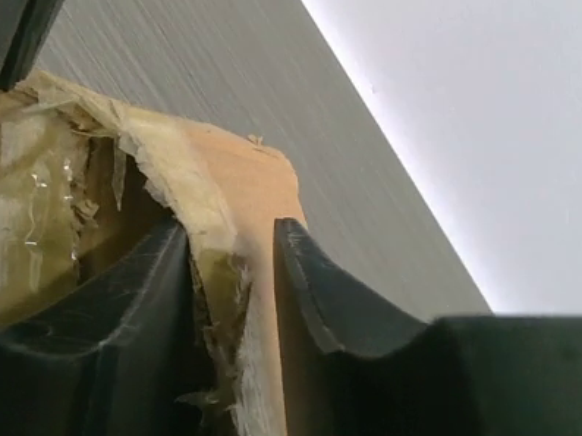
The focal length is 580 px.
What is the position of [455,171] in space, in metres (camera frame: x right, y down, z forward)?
(0.184, -0.054, 0.662)

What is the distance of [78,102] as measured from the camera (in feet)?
0.450

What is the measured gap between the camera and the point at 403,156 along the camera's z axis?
0.661 m

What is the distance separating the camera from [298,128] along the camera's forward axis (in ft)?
1.559

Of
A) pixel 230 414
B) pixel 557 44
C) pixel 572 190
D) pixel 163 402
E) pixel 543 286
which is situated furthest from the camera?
pixel 543 286

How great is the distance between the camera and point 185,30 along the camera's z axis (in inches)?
15.52

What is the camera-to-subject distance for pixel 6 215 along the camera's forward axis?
119 millimetres

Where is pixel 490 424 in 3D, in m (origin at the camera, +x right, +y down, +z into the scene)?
(0.011, 0.011, 0.033)

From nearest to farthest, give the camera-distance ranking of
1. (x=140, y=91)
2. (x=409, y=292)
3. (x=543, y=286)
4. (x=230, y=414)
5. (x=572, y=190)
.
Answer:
1. (x=230, y=414)
2. (x=140, y=91)
3. (x=409, y=292)
4. (x=572, y=190)
5. (x=543, y=286)

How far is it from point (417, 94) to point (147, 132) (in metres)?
0.537

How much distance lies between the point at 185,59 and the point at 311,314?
1.071 feet

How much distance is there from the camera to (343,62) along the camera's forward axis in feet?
2.088

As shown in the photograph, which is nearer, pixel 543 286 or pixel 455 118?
pixel 455 118

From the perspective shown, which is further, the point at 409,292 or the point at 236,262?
the point at 409,292

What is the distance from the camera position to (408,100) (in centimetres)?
64.5

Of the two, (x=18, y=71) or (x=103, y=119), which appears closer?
(x=18, y=71)

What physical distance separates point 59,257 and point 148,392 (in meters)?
0.053

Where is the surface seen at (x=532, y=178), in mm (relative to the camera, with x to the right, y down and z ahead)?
(259, -44, 639)

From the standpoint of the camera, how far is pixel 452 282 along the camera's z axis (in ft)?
2.022

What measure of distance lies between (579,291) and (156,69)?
0.548 m

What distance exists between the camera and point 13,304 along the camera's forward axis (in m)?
0.118

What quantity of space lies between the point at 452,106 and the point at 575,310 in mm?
272

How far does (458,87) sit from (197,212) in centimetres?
54.1
